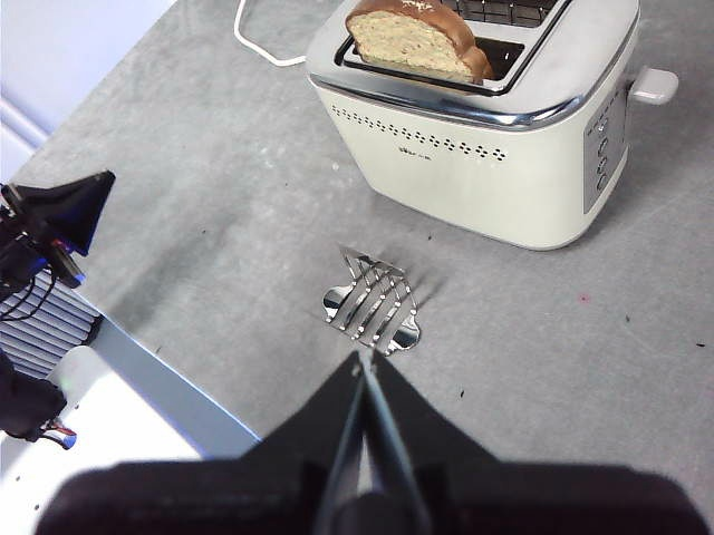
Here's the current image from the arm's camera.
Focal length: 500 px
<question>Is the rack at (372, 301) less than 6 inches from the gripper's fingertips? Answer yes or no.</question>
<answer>no</answer>
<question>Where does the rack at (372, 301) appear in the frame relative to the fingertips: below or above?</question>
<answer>above</answer>
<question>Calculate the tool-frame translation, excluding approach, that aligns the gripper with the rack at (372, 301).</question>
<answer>right: 0.2 inches, down: 5.6 inches</answer>
